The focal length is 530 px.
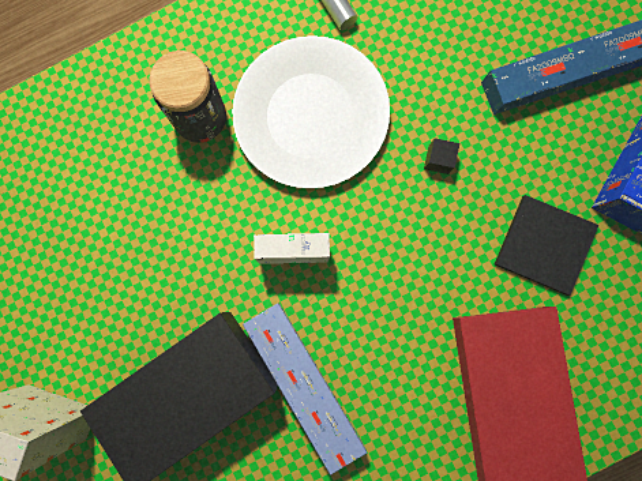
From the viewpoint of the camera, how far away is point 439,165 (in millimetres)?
649

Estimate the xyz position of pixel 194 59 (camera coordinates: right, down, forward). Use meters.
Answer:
(-0.136, -0.193, 0.561)

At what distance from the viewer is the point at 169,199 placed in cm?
66.2

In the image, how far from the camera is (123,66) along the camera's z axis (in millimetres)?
682

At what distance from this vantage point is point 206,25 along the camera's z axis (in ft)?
2.269

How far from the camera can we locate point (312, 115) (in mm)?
676

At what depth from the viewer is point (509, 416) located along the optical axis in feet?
2.004

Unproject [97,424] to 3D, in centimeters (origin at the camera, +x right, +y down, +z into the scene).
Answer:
(-24.1, 19.8, 54.8)

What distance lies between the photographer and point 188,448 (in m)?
0.548

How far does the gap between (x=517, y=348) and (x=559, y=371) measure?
5.2cm

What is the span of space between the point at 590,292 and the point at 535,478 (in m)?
0.227

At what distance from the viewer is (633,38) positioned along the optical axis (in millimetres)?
665

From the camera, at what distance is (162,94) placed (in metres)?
0.555

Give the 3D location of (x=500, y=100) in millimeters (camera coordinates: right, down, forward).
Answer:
(210, -166, 655)

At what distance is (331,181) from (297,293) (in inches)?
5.62
